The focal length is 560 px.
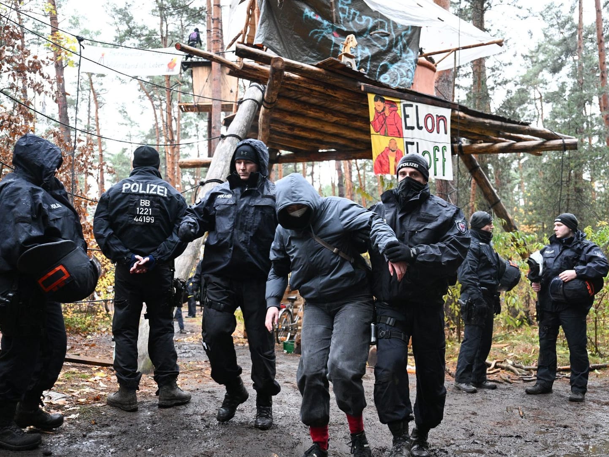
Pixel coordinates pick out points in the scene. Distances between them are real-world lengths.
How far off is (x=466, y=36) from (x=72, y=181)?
7.60 metres

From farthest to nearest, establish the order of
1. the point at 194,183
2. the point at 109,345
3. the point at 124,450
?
the point at 194,183, the point at 109,345, the point at 124,450

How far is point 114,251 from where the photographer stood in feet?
14.0

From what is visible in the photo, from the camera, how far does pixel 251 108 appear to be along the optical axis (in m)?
7.80

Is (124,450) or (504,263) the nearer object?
(124,450)

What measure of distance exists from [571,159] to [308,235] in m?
17.4

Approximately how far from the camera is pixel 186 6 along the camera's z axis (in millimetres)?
21159

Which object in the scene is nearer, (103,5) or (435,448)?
(435,448)

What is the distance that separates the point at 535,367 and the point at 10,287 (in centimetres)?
698

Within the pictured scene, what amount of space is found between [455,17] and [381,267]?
7606 millimetres

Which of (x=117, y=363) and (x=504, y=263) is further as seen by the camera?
(x=504, y=263)

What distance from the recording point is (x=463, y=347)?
6688mm

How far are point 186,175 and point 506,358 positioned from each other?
3717 centimetres

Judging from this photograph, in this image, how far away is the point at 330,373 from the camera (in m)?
3.47

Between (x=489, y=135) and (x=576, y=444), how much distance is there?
6.40 meters

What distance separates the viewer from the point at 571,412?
17.9ft

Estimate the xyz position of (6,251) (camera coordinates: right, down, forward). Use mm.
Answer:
(-1840, 143, 3510)

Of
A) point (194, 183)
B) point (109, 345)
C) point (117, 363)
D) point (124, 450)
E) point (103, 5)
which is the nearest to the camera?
point (124, 450)

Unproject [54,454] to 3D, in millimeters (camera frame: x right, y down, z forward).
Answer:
(-1554, 1406, 3516)

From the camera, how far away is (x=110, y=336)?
11.0 meters

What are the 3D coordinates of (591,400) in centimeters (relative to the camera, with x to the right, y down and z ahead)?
(321, 192, 611)

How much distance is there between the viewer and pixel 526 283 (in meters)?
11.7

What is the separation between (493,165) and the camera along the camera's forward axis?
63.1 ft
